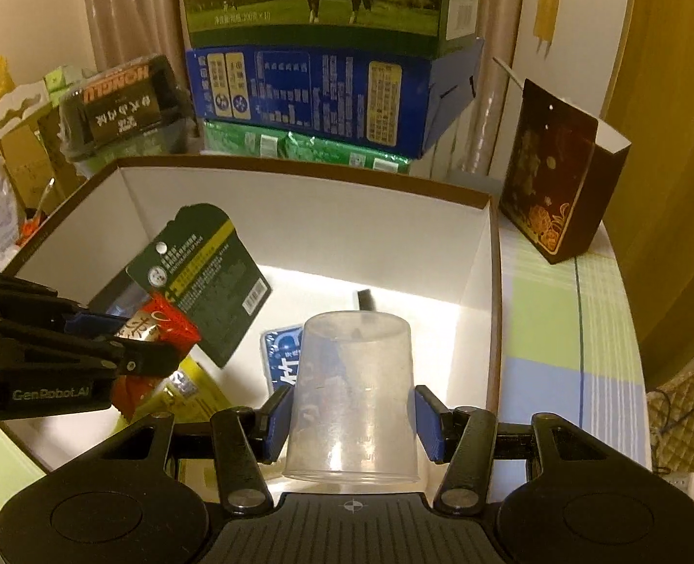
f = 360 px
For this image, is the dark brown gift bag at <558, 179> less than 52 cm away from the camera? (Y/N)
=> Y
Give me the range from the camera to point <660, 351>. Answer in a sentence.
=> Point <660, 351> sits about 54.3 cm away.
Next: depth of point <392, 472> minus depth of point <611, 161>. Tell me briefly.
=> Estimated -14.7 cm.
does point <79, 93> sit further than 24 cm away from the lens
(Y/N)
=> Y
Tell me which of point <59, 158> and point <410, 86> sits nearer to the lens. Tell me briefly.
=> Should be point <410, 86>.
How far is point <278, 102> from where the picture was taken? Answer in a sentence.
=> Point <278, 102> sits about 31.4 cm away.
